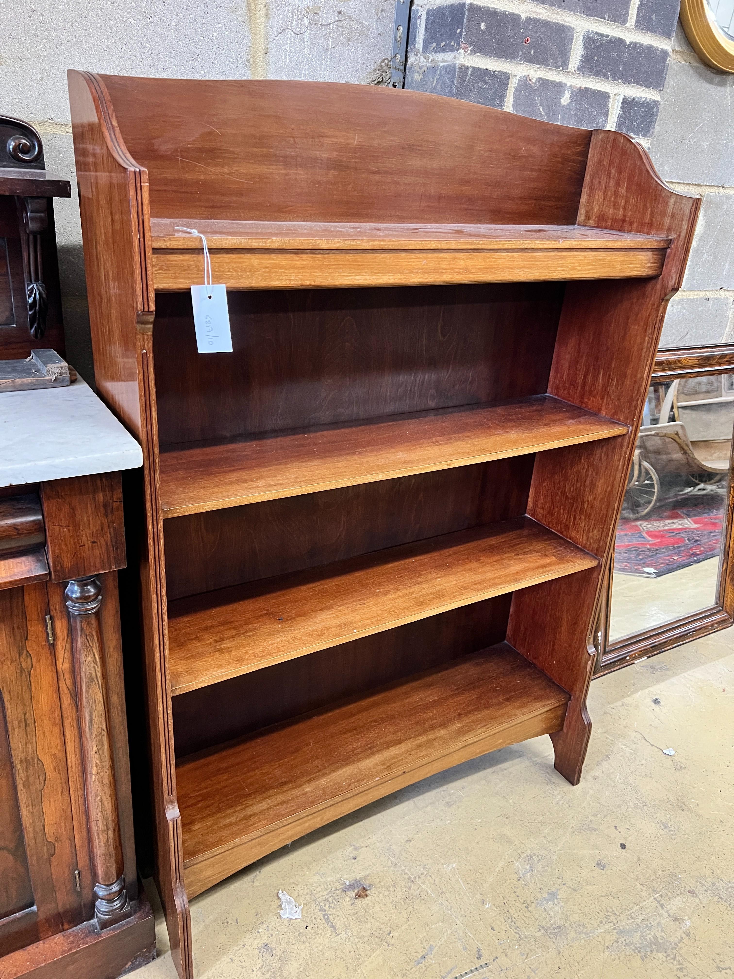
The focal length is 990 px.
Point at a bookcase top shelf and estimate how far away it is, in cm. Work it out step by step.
Pixel: (393, 253)
Opposite edges: (155, 253), (663, 253)
Span in pixels = 663 - 155 = 508 px
Real span ≈ 74.1 cm
Depth = focal length * real span / span in pixels = 990 * 74.1 / 508 = 144.4 cm
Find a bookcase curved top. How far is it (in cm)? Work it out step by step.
Pixel: (341, 154)
Opposite edges: (106, 122), (583, 173)
Span in pixels = sqrt((583 - 106)^2 + (173 - 122)^2) = 480 px
Real span ≈ 76.0 cm
Depth = focal length * real span / span in pixels = 990 * 76.0 / 480 = 156.8 cm
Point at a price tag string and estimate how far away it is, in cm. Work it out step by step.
Pixel: (204, 257)
Opposite edges: (191, 228), (210, 298)
Span in pixels = sqrt((210 - 191)^2 + (298 - 228)^2) = 73 px
Real span ≈ 9.4 cm
Depth = focal length * real span / span in pixels = 990 * 9.4 / 73 = 127.5 cm
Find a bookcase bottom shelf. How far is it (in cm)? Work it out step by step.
Pixel: (355, 757)
Opposite edges: (182, 827), (546, 678)
Span in pixels = sqrt((546 - 182)^2 + (827 - 678)^2) = 393 px
Real span ≈ 74.9 cm
Depth = focal length * real span / span in pixels = 990 * 74.9 / 393 = 188.7 cm
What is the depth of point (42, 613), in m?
1.38
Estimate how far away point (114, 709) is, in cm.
148.2
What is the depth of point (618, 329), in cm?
181.0
